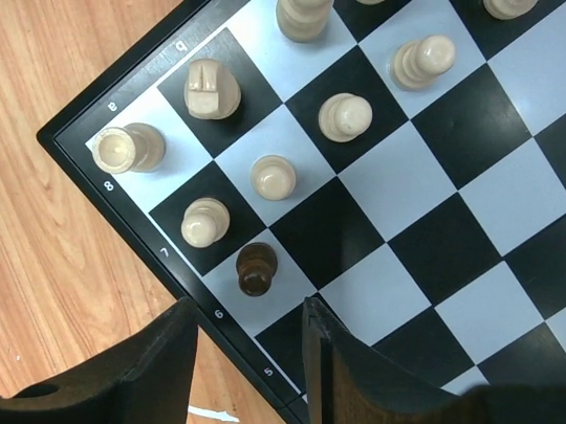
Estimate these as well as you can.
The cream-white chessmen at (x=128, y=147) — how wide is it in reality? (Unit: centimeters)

1.3

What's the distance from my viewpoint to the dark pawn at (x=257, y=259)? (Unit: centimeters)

15.4

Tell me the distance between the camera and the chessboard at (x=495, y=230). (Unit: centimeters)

16.7

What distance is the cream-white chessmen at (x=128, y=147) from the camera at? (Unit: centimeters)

13.2

